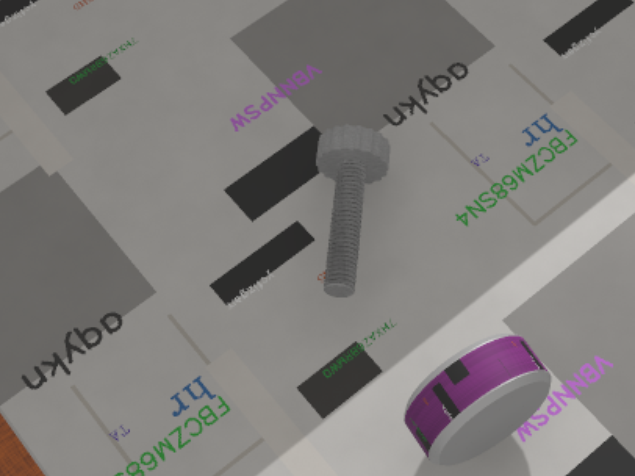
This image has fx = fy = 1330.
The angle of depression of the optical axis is 62 degrees.
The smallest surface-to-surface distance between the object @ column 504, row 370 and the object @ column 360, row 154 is 0.090 m.
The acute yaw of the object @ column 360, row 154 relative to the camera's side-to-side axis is 84 degrees.
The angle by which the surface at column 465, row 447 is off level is 90 degrees.
